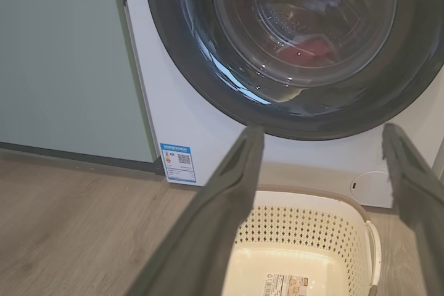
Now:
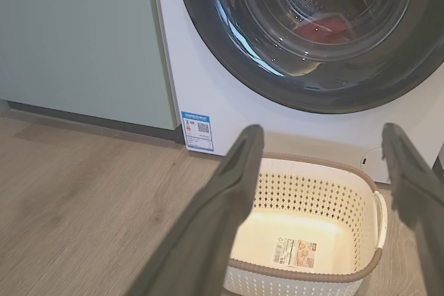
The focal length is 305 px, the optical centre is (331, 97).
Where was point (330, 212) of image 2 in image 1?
[320, 242]
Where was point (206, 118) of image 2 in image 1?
[187, 149]
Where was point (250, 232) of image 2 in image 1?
[239, 269]
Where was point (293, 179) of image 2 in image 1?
[280, 210]
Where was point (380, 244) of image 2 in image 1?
[375, 280]
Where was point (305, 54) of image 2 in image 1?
[288, 80]
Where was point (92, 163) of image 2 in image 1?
[66, 201]
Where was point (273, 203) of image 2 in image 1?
[261, 237]
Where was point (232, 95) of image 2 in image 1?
[213, 124]
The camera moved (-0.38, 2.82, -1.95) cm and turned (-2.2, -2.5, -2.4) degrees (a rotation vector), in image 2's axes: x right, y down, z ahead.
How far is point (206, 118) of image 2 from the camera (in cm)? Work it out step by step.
Same point in image 1: (187, 149)
Lens distortion: small
Without the rotation = (187, 149) rotated by (2.2, 2.5, 2.4) degrees = (202, 131)
Shift in y = 131 − 118 = 13 px
Pixels from centre = 131 − 97 = 34 px
Depth = (focal length × move down − pixels from centre × move ahead) ÷ shift = (305 × 2.82 − 34 × (-1.95)) ÷ 13 = (860.1 − (-66.3)) ÷ 13 = 926.4 ÷ 13 = 71.3 cm
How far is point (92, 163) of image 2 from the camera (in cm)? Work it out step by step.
Same point in image 1: (66, 201)
Lens distortion: too large to triangulate
Depth by eye ≈ 76.9 cm
